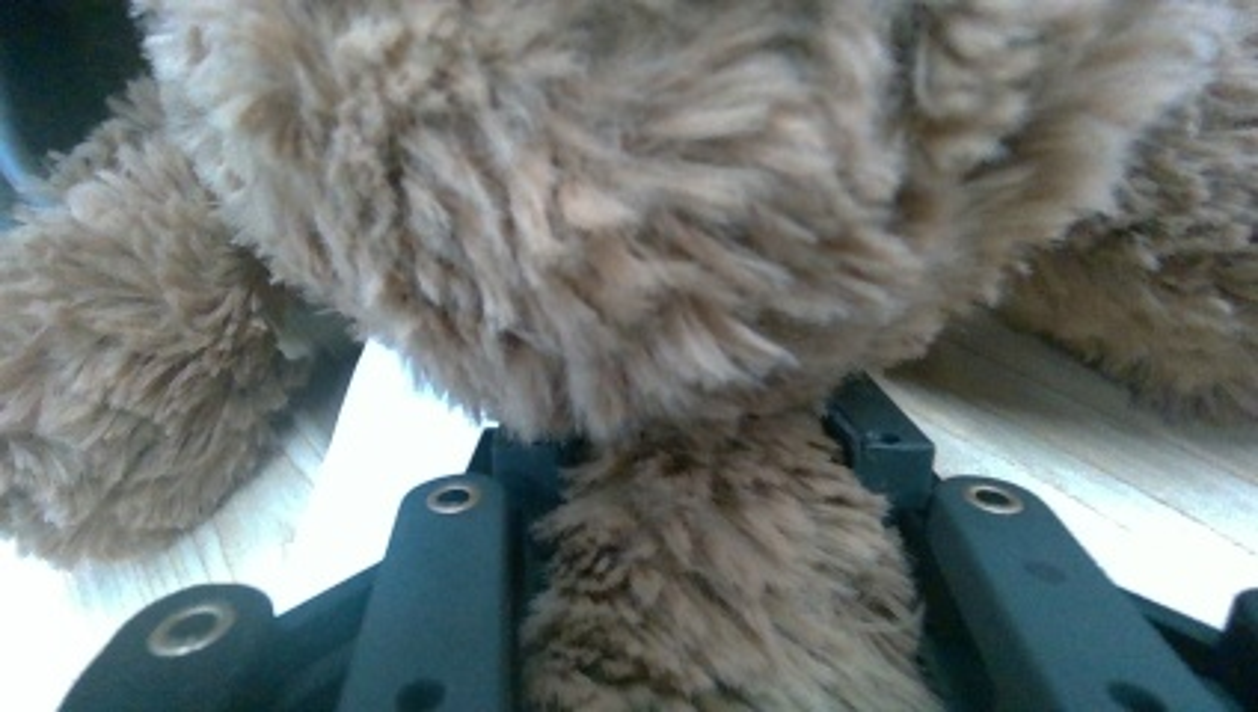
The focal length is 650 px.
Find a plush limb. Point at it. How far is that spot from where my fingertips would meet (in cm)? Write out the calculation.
Where the fingertips would meet: pixel (678, 393), depth ≈ 11.2 cm
Plush limb: pixel (728, 600), depth ≈ 6.6 cm
Forward = object depth - fingertip depth = 6.6 - 11.2 = -4.6 cm
Right of the fingertips ≈ 0.2 cm
Down from the fingertips ≈ 1.9 cm
Distance = sqrt(forward^2 + right^2 + down^2) = sqrt((-4.6)^2 + 0.2^2 + 1.9^2) = 5.0 cm
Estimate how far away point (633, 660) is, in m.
0.064
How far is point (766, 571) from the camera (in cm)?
6.8
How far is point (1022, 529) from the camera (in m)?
0.066
